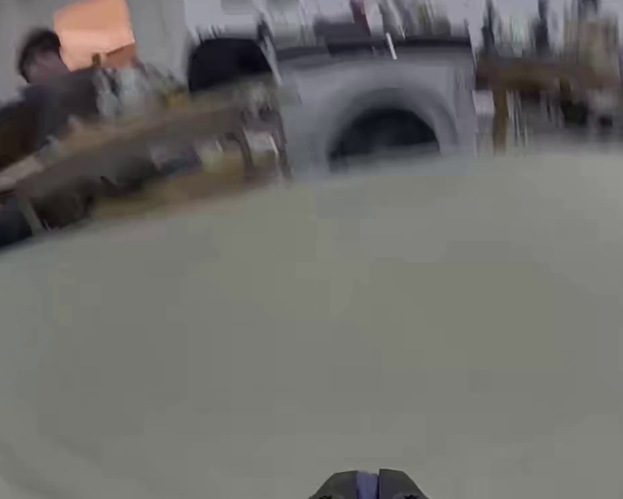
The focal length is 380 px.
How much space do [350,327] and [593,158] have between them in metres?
0.857

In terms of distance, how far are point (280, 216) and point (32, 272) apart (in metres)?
0.495

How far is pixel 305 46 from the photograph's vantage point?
935 millimetres

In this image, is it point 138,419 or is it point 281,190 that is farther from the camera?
point 281,190

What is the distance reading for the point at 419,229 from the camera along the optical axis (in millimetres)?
523

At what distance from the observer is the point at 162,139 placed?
0.963 m

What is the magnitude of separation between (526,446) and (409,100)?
1008mm

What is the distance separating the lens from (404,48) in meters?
0.959

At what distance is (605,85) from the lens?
1.024 metres

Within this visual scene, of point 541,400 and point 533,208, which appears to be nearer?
point 541,400

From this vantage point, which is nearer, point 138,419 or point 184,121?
point 138,419

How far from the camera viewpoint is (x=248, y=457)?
0.806 ft

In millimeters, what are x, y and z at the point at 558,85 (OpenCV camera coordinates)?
(784, -579, 1030)

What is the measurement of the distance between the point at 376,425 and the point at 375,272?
0.685 feet

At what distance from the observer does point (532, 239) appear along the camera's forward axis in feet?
1.506

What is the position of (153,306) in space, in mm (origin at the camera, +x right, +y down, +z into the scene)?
(-194, 64, 444)

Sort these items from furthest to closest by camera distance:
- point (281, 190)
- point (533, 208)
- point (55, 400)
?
point (281, 190) > point (533, 208) > point (55, 400)

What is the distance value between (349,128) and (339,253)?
0.682m

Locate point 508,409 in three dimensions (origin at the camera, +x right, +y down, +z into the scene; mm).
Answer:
(147, 118, 244)

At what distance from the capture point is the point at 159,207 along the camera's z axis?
50.02 inches

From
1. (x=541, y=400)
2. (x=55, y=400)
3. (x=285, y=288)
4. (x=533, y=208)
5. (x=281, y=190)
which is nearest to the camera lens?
(x=541, y=400)

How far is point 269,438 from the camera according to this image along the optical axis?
0.846 feet

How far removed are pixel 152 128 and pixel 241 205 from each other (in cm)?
36.7
